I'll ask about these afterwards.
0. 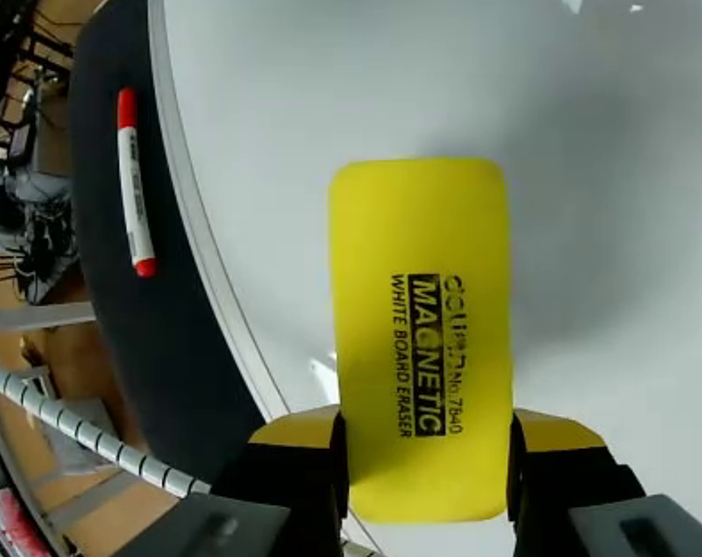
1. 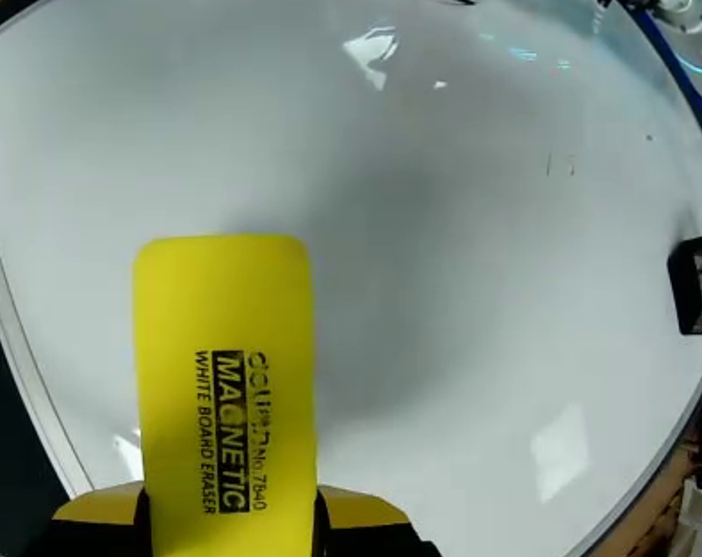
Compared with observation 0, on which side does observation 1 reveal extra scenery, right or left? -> right
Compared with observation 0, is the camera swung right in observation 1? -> yes
